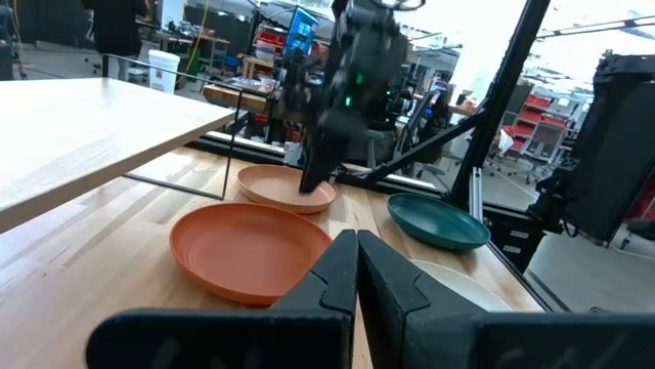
Query: Which of the surface at (514, 223) and the surface at (212, 214) is at the greater distance from the camera?
Result: surface at (514, 223)
Query: camera distance: the surface at (52, 133) less than the surface at (106, 200)? (Y/N)
Result: Y
Query: How far away does the surface at (63, 344) sit from the point where this was shot in millimetres?
Result: 254
